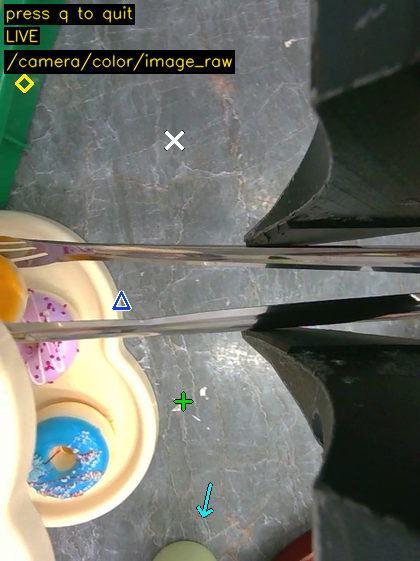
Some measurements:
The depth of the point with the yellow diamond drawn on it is 21.5 cm.
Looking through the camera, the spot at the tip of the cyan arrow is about 29.0 cm away.
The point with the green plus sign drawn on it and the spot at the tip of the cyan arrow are 10.5 cm apart.
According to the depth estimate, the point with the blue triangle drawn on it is 26.4 cm from the camera.
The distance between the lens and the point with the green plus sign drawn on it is 27.6 cm.
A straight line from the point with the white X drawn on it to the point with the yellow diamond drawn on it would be 10.0 cm long.
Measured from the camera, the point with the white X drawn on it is 24.9 cm away.
